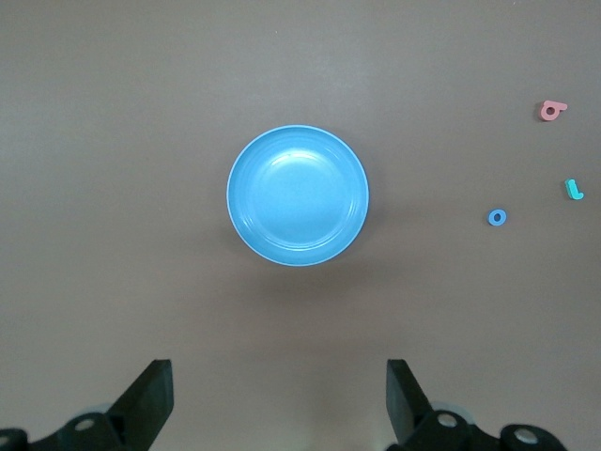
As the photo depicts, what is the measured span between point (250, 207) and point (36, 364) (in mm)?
452

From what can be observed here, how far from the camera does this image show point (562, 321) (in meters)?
0.559

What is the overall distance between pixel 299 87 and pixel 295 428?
54.4cm

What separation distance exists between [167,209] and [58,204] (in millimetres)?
165

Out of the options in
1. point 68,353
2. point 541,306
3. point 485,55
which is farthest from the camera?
point 68,353

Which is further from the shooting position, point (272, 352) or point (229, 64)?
point (272, 352)

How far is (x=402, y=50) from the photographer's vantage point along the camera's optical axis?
0.481 metres

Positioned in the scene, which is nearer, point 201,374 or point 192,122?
point 192,122

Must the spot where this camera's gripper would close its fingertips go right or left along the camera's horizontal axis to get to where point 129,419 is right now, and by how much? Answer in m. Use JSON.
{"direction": "left", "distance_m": 0.045}

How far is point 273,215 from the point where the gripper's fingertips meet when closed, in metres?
0.373

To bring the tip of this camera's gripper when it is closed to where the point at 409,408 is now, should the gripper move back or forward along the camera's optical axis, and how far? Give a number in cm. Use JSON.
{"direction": "back", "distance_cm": 4.9}

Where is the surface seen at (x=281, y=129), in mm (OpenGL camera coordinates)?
(-30, 134, -486)

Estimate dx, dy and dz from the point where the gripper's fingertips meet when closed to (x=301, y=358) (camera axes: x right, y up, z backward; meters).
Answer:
(0.008, -0.145, -0.419)

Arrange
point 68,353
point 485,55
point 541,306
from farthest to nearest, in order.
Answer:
point 68,353 → point 541,306 → point 485,55

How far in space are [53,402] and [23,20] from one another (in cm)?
58.8

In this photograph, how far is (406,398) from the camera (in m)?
0.119

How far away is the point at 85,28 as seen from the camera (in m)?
0.484

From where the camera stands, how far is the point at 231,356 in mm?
586

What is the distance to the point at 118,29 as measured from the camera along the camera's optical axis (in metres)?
0.484

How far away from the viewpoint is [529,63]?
480 millimetres

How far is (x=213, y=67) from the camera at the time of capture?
0.491 meters

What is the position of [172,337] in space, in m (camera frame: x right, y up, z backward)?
(-0.210, -0.174, -0.582)

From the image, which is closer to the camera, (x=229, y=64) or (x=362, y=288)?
(x=229, y=64)

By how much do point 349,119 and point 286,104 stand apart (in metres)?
0.089

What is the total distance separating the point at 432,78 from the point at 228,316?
1.493 ft

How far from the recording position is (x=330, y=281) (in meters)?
0.554

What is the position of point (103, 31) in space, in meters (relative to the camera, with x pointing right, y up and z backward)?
(-0.268, 0.266, -0.484)
